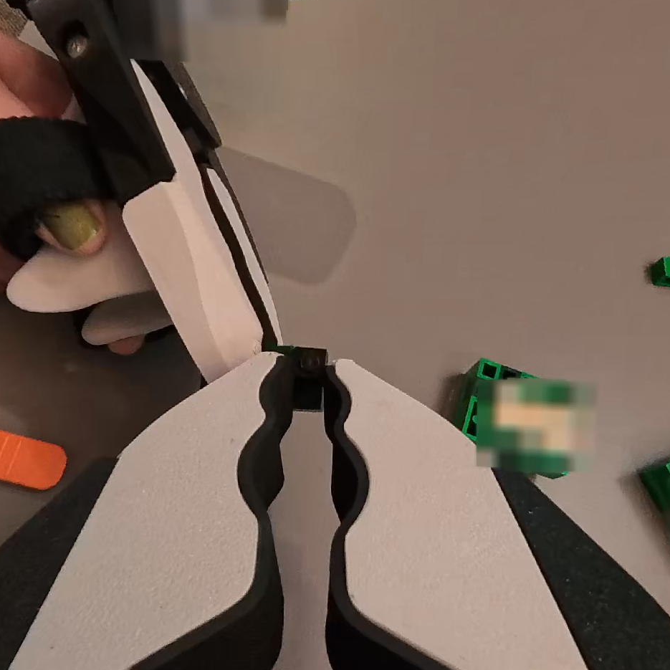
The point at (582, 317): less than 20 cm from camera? no
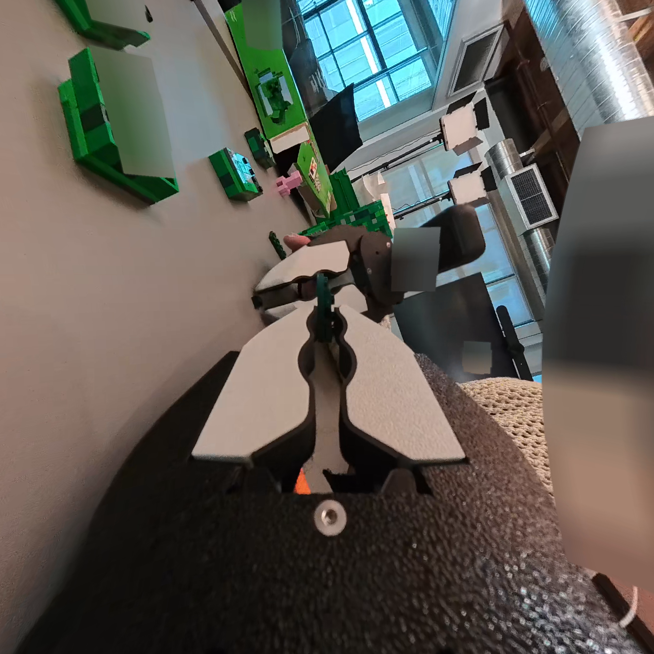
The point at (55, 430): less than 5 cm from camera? no
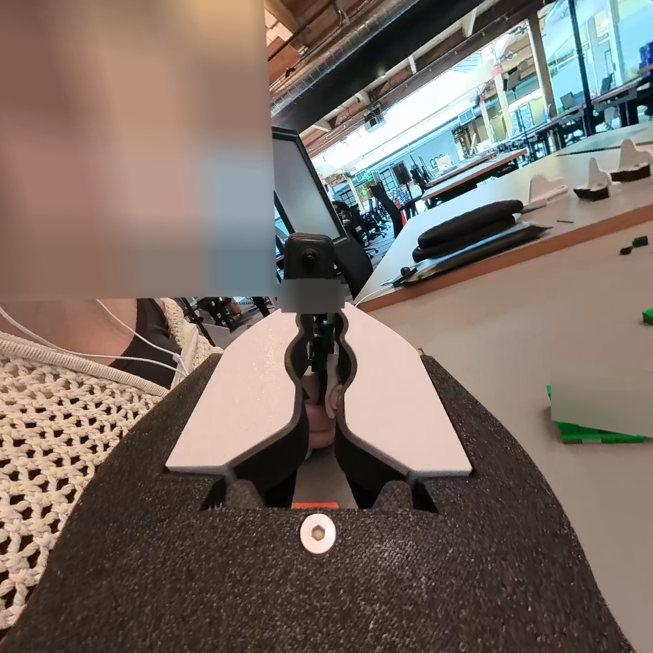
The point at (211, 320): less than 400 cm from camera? no
